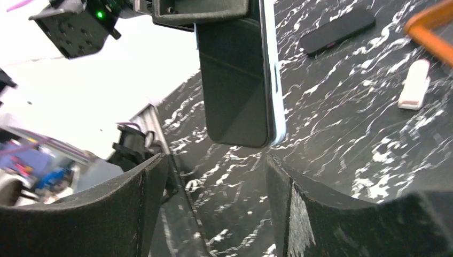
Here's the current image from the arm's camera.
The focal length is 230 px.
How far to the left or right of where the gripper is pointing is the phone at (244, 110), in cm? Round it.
For the phone at (244, 110): 2 cm right.

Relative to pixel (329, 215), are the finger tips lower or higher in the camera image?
The finger tips are higher in the camera image.

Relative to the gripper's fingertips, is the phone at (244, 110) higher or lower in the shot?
The phone at (244, 110) is higher in the shot.

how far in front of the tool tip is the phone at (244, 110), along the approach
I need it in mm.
52 mm or so.

